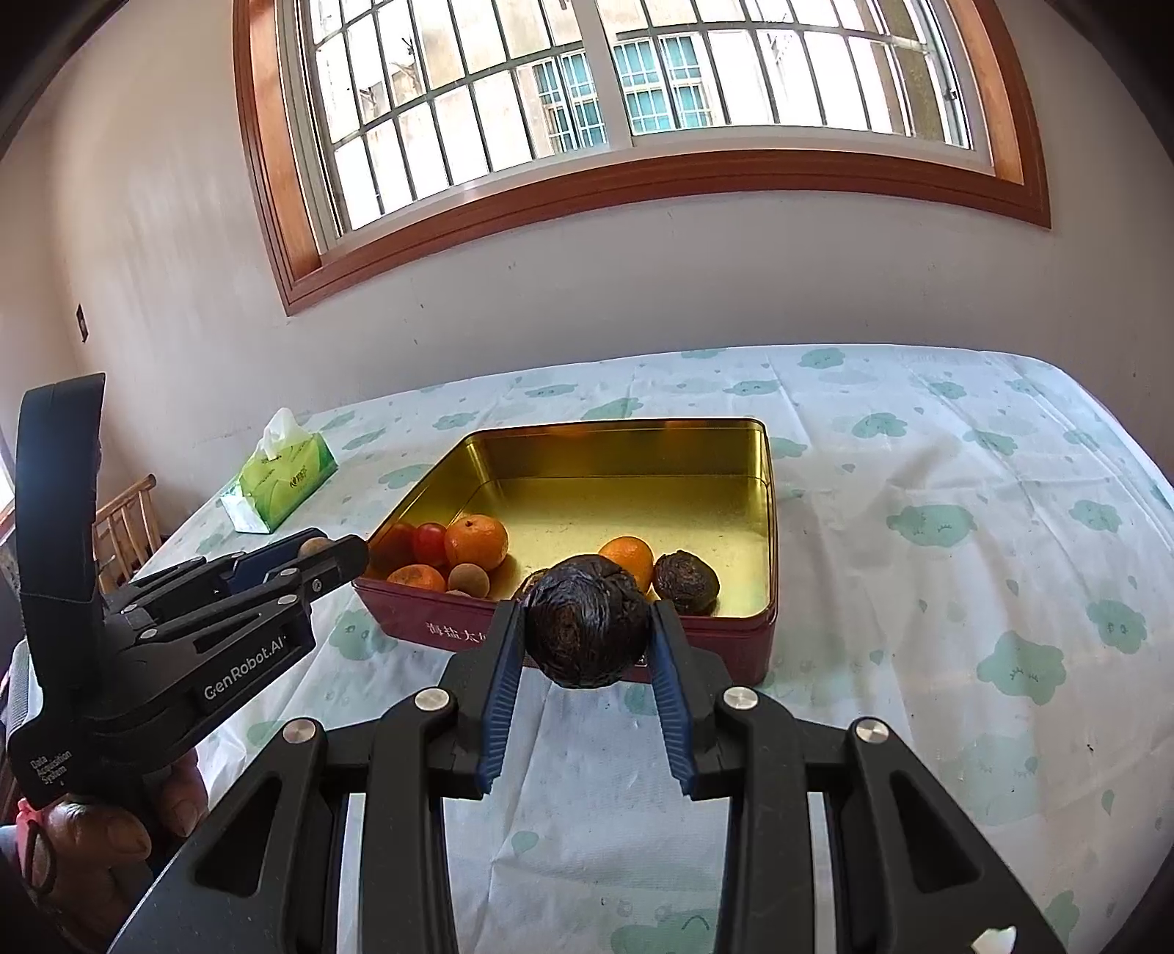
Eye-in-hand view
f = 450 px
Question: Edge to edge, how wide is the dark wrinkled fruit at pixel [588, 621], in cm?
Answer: 3 cm

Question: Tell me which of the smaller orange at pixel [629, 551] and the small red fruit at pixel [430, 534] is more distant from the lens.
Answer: the small red fruit

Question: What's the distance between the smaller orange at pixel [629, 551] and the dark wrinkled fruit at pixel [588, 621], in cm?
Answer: 14 cm

